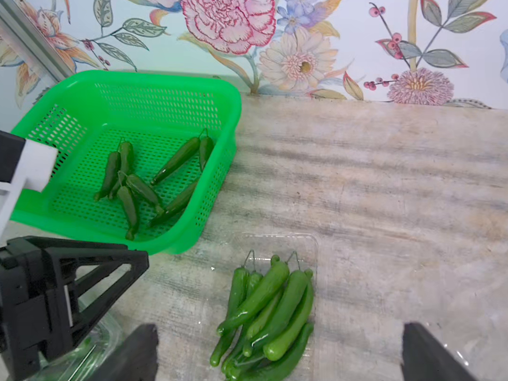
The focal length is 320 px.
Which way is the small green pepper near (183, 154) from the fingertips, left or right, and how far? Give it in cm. Roughly 15.7 cm left for the small green pepper near (183, 154).
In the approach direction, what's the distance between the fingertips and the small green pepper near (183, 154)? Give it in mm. It's 403 mm.
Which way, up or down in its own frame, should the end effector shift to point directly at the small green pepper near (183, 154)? To aim directly at the small green pepper near (183, 154), the end effector must shift, in its own frame, down.
